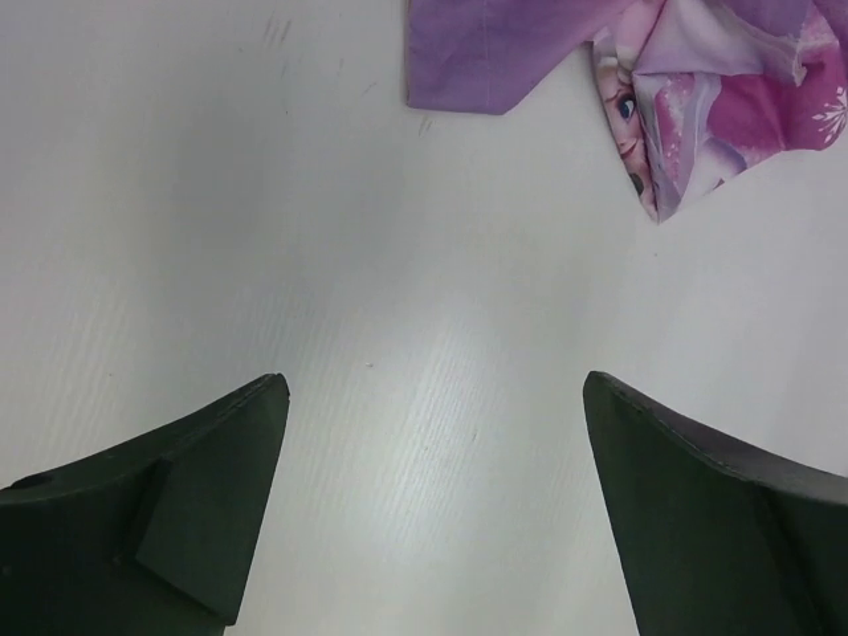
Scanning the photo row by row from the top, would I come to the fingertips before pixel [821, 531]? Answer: Yes.
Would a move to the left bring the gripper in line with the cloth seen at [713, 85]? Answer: no
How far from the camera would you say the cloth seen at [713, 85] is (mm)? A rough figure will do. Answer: The distance from the camera to the cloth seen at [713, 85] is 360 millimetres.
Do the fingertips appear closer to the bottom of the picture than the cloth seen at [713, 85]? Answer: Yes.
